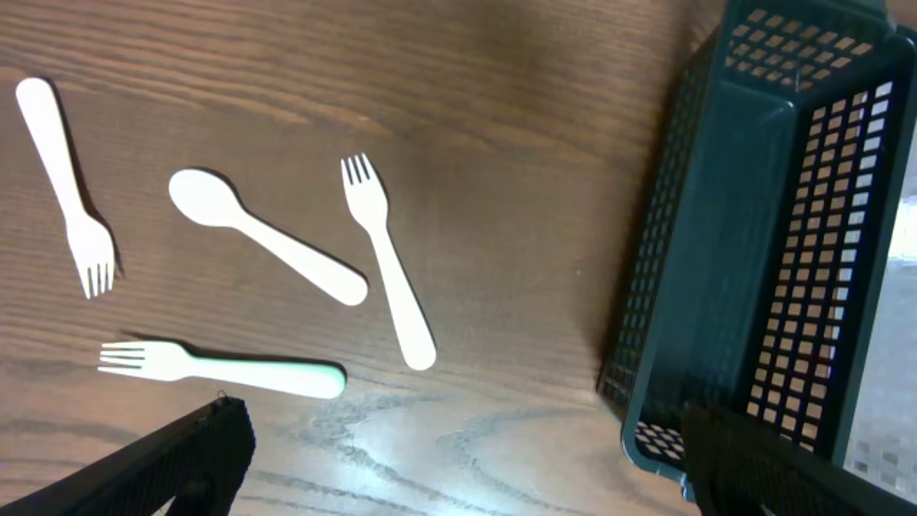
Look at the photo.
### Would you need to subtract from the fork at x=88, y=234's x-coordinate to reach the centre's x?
no

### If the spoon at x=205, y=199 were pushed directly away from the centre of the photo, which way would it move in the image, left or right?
left

